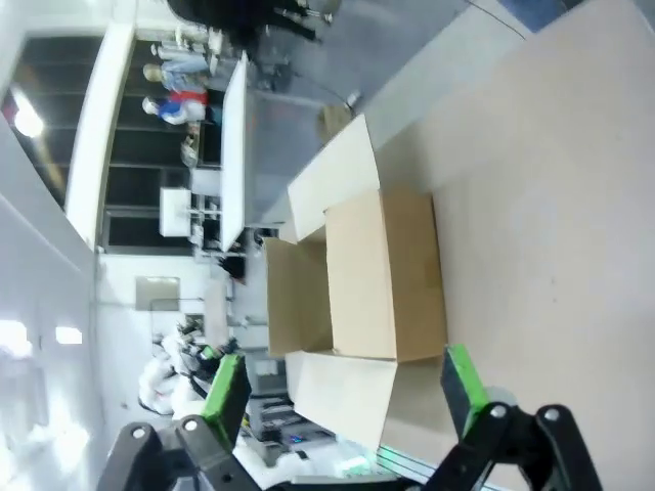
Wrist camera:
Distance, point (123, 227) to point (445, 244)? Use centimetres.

Point (445, 244) lies at a distance from point (123, 227) of about 566 cm.

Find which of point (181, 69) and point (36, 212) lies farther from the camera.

Of point (181, 69) and point (36, 212), the one sitting further away is point (181, 69).

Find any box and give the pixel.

(353, 277)

